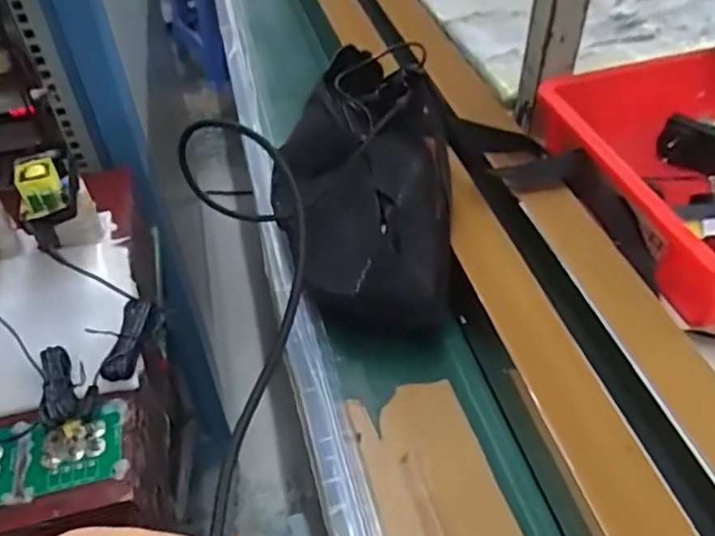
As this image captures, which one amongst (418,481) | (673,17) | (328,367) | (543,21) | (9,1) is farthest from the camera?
(673,17)

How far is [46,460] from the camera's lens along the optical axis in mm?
443

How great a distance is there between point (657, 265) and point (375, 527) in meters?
0.314

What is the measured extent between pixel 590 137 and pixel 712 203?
0.115 meters

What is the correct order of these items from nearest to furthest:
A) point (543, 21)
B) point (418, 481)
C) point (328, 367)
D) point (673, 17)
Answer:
point (418, 481) → point (328, 367) → point (543, 21) → point (673, 17)

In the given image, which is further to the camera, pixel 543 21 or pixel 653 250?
pixel 543 21

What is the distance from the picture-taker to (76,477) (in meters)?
0.432

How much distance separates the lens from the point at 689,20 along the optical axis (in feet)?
2.750

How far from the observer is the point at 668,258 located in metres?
0.529

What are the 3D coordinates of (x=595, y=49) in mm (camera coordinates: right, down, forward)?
(299, -275, 817)

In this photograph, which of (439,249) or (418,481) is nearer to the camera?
(418,481)

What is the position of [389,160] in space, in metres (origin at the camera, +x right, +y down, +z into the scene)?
(0.025, -0.086, 0.509)

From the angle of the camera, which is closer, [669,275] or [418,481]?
[418,481]

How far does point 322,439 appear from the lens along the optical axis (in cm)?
45.2

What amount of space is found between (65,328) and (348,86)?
345mm

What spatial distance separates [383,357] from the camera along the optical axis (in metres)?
0.514

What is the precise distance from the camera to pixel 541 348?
0.463 meters

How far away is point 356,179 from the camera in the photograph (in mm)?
500

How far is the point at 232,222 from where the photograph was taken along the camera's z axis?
4.192 feet

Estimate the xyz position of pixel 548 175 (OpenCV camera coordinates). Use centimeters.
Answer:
(16.6, -8.0, 56.3)

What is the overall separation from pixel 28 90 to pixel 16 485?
1.406ft

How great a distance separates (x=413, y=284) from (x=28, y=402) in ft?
1.029

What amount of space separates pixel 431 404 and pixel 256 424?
0.994 m
